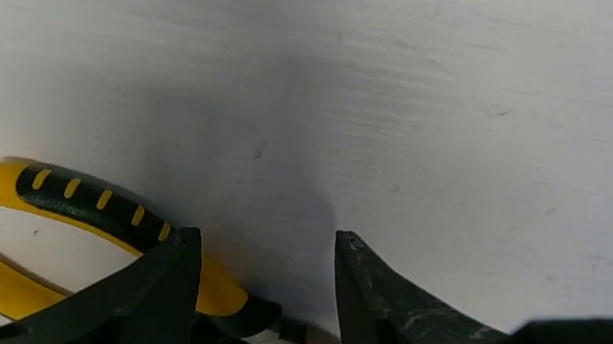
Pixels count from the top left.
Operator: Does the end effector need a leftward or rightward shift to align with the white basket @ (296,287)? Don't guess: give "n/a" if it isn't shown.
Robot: n/a
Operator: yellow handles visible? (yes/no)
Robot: Yes
